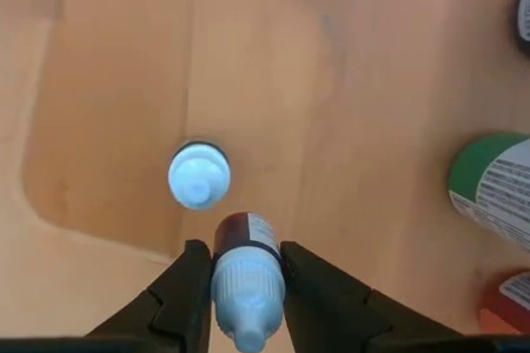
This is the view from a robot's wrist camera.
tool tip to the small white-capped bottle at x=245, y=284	2.5 cm.
